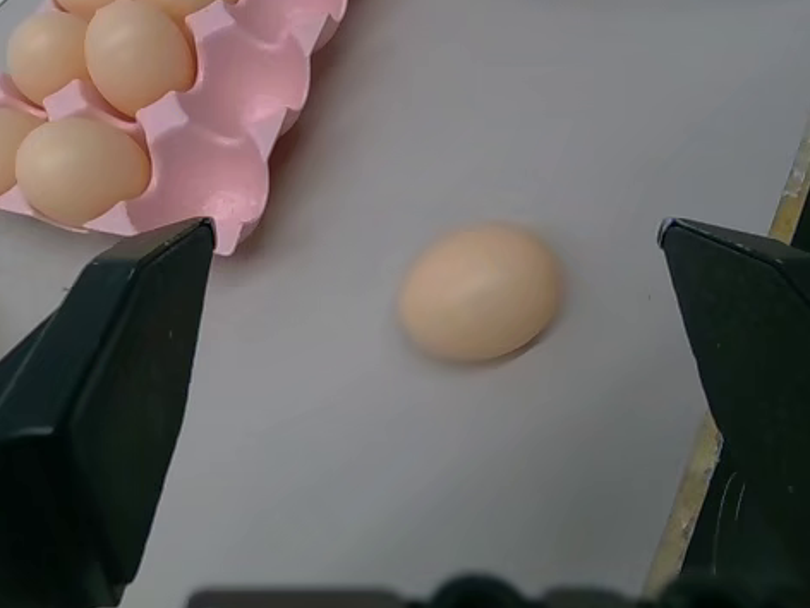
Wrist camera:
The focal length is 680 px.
estimated width of the egg at (483, 291) (inches): 2
depth of the egg at (483, 291) (inches): 7
